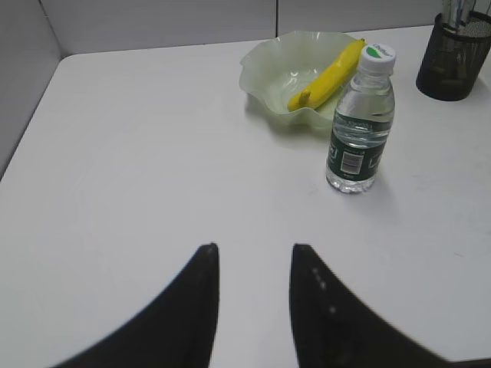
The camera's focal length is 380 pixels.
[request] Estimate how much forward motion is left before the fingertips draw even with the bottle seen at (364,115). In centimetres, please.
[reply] 25.9
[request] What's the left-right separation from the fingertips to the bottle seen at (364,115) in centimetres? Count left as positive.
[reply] -11.0
